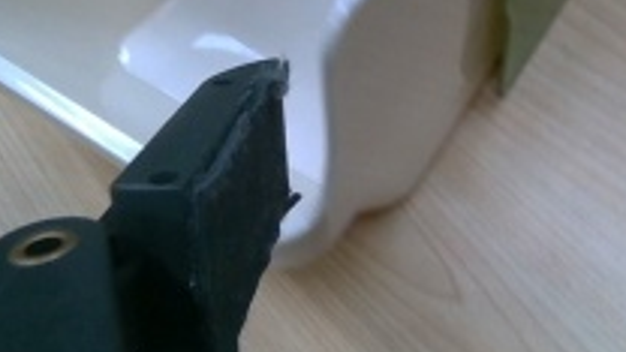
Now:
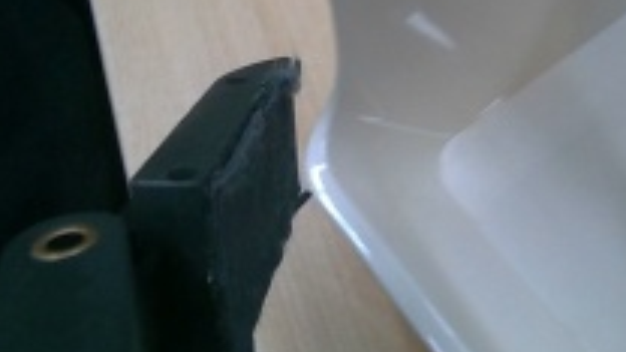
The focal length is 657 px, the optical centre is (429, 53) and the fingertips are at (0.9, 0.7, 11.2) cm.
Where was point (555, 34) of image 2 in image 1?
out of view
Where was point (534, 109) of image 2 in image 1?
[201, 2]
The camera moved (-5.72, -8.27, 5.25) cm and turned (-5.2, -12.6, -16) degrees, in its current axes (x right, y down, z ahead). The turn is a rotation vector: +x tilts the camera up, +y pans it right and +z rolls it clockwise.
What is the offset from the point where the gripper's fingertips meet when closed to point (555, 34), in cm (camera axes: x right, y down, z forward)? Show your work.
Match in image 1: out of view, so can't triangulate
Depth by eye ≈ 21.6 cm
Right of the camera = (x − centre x) × depth ÷ focal length = (555 − 429) × 21.6 ÷ 657 = 4.1 cm
Down from the camera = (y − centre y) × depth ÷ focal length = (34 − 53) × 21.6 ÷ 657 = -0.6 cm
From the fingertips = (right, down, depth) − fingertips = (4.1, -0.6, 21.6) − (0.9, 0.7, 11.2) = (3.2, -1.3, 10.4) cm
Is that point where the fingertips would close? no
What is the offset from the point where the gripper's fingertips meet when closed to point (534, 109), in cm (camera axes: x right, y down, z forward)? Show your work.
Match in image 1: (201, 2)
Lens distortion: small
Corrected for the turn = (201, 2) rotated by (5.2, 12.6, 16) degrees = (380, -94)
Disparity in y = -94 − 109 = -203 px
Pixels from centre = -94 − 53 = -147 px
Depth = (focal length × move down − pixels from centre × move ahead) ÷ disparity = (657 × (-8.27) − (-147) × 5.25) ÷ (-203) = (-5433.39 − (-771.75)) ÷ (-203) = -4661.64 ÷ (-203) = 23.0 cm
Right of the camera = (x − centre x) × depth ÷ focal length = (534 − 429) × 23.0 ÷ 657 = 3.7 cm
Down from the camera = (y − centre y) × depth ÷ focal length = (109 − 53) × 23.0 ÷ 657 = 2.0 cm
From the fingertips = (right, down, depth) − fingertips = (3.7, 2.0, 23.0) − (0.9, 0.7, 11.2) = (2.8, 1.3, 11.8) cm
Is that point where the fingertips would close? no
